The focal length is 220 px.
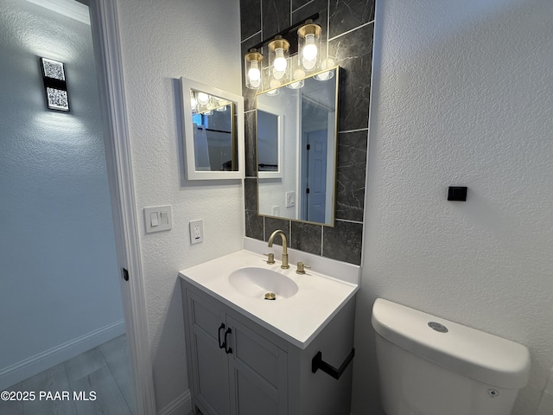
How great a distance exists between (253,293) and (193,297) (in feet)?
1.02

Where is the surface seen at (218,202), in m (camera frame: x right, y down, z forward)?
(-0.35, -0.03, 1.33)

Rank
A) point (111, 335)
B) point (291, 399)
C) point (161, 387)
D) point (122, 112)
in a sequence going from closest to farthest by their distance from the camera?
point (291, 399), point (122, 112), point (161, 387), point (111, 335)

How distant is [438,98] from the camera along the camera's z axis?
2.65 feet

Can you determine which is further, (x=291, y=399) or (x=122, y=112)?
(x=122, y=112)

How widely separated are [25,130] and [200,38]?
1.24 meters

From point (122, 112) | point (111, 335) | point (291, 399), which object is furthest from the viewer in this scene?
point (111, 335)

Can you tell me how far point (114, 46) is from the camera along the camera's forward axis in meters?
0.89

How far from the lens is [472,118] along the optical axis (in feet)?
2.48

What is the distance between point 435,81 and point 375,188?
43 cm

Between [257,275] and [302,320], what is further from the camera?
[257,275]

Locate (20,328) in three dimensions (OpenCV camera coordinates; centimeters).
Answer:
(-167, 79, 146)

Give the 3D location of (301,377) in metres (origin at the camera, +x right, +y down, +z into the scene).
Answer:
(0.08, 0.56, 0.73)

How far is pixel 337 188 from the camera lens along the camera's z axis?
106 cm

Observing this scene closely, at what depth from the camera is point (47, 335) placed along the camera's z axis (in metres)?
1.55

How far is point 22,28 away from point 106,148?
1.19m

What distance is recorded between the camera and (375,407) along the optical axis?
3.60 ft

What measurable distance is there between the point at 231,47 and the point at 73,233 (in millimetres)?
1672

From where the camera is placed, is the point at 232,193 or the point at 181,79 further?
the point at 232,193

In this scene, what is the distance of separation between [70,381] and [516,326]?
239cm

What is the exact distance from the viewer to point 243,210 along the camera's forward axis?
1.48m

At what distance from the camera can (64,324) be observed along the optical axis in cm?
162

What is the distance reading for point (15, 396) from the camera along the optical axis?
1.36 metres
